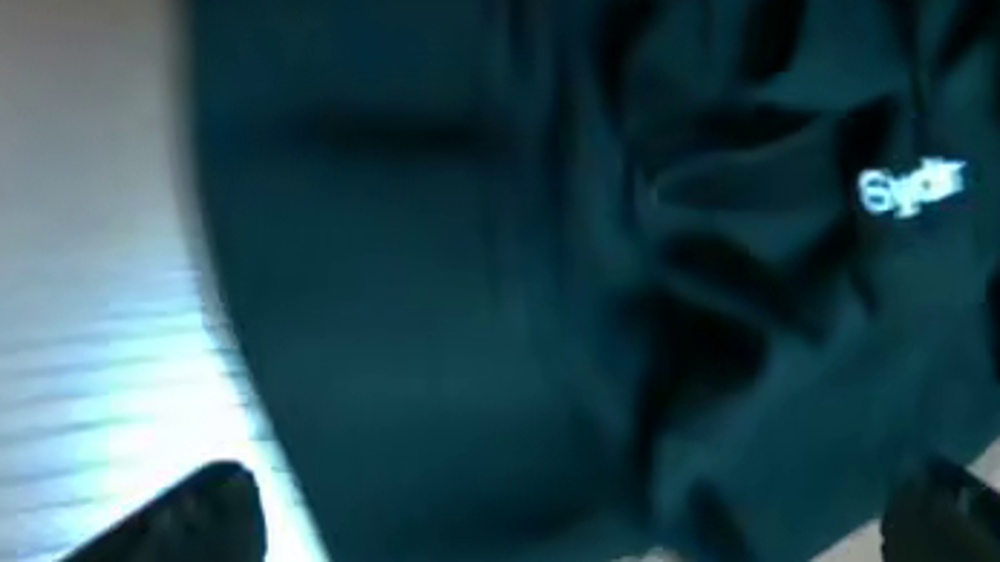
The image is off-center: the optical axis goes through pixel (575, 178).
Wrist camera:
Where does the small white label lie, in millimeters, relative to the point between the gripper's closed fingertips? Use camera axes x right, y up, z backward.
(76, 30, -116)
